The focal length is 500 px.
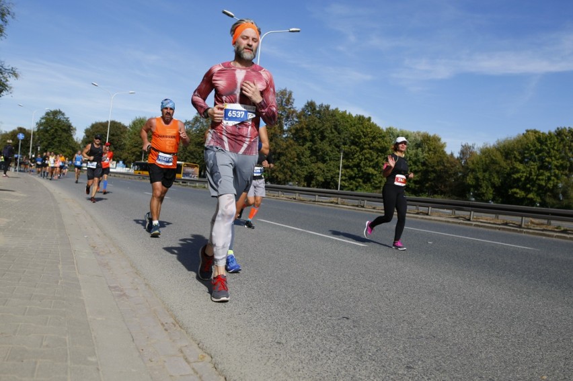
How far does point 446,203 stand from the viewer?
19.9m

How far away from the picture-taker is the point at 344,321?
3.79 meters

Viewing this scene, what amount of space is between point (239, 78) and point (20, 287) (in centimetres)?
243

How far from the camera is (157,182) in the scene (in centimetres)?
809

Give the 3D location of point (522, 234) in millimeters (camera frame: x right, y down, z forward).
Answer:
(7224, 1336, 15180)

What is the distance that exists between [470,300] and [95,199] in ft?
42.6

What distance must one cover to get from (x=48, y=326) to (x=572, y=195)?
6301cm

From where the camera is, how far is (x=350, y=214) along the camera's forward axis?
58.8ft

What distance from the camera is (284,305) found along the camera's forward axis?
13.8 ft

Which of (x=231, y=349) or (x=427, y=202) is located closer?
(x=231, y=349)

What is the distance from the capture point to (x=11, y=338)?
2760 millimetres

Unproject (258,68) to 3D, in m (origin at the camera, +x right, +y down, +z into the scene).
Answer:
(-0.25, -1.08, 4.42)

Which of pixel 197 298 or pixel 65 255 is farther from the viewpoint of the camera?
pixel 65 255

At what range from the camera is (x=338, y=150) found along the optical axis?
78.8m

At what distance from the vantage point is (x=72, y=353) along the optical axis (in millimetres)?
2656

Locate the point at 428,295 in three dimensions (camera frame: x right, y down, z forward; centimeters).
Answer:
(139, 103, 486)

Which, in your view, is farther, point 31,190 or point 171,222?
point 31,190

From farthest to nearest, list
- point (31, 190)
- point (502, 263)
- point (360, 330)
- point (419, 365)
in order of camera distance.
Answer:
point (31, 190), point (502, 263), point (360, 330), point (419, 365)

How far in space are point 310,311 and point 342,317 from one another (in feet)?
0.92

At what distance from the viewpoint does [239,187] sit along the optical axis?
4512mm

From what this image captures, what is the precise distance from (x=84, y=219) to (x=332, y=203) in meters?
18.5

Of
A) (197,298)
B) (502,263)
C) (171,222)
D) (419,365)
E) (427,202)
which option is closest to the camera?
(419,365)

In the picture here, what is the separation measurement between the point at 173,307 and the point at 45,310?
0.97 meters
